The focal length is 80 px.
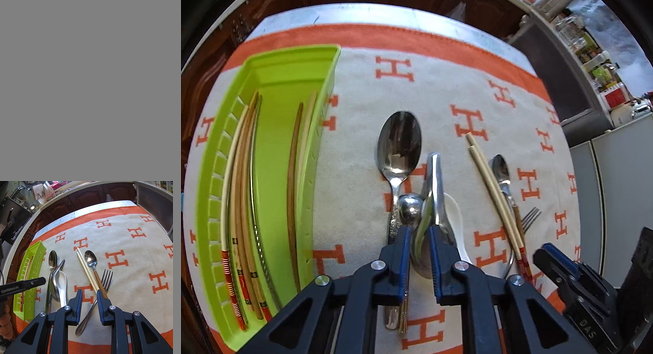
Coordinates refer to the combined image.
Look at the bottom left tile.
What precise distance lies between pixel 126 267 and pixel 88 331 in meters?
0.16

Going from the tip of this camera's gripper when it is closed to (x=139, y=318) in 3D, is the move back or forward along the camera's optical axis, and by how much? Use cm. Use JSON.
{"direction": "back", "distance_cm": 7.3}

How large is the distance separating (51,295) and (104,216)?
0.33 metres

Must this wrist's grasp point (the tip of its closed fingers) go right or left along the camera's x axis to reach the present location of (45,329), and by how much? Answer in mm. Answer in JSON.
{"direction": "left", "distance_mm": 42}

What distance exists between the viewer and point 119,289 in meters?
0.15

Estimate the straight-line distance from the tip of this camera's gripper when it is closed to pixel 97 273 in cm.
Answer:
5.7

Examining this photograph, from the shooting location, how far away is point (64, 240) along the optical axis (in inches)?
11.10

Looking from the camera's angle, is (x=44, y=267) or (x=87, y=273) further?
(x=44, y=267)

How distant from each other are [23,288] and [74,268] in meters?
0.14

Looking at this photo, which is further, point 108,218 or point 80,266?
point 108,218

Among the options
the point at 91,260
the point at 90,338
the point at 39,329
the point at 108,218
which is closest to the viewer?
the point at 39,329

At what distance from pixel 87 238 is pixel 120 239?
9.6cm

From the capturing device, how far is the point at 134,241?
0.18 metres

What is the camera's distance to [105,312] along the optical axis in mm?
71

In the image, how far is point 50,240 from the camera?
32.8 centimetres

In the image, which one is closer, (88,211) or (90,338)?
(90,338)

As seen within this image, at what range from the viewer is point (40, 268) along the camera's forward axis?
0.27 meters

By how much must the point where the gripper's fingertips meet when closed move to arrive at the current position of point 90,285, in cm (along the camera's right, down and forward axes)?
(0.4, -0.5, 5.0)

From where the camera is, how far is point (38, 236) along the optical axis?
0.44m

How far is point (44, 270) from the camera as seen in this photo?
0.848 ft

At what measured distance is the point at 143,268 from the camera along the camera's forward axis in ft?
0.48

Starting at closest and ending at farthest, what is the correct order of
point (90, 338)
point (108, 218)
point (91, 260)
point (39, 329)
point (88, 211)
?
point (39, 329)
point (90, 338)
point (91, 260)
point (108, 218)
point (88, 211)

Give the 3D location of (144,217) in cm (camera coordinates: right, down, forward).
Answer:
(21.1, -19.5, 20.4)

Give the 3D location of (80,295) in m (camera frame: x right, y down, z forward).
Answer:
(-0.008, 0.036, 0.101)

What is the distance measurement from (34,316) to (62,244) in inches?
10.77

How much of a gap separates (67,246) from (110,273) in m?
0.17

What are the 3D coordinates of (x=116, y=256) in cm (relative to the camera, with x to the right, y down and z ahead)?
(7.0, -2.6, 18.3)
